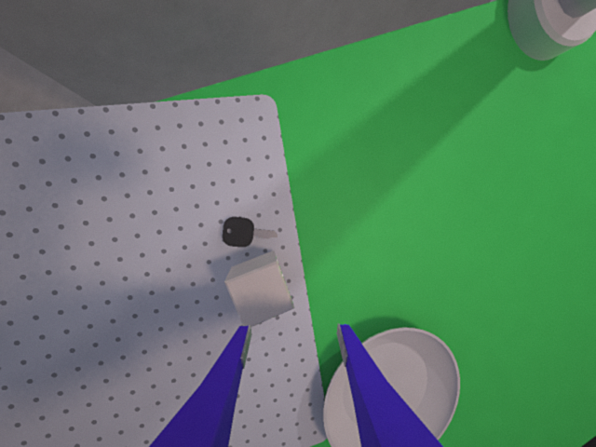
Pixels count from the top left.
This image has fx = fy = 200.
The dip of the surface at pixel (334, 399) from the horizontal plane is 28 degrees.
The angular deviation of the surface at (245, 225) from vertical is 90 degrees.
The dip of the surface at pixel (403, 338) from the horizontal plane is 26 degrees.
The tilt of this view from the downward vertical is 11 degrees.
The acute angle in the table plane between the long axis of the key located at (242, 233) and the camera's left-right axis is 7 degrees.
